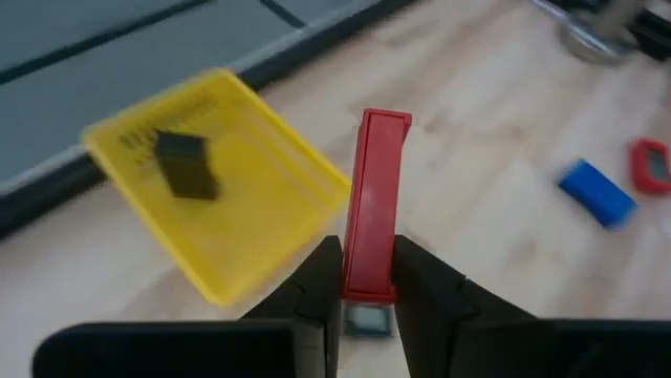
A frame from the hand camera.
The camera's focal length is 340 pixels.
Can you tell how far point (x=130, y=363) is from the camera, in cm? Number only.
3.5
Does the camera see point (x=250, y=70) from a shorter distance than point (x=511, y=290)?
nope
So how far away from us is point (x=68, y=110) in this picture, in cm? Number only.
129.6
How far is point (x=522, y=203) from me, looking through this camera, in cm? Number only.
31.4
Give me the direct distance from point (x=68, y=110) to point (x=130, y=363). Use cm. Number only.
165.4
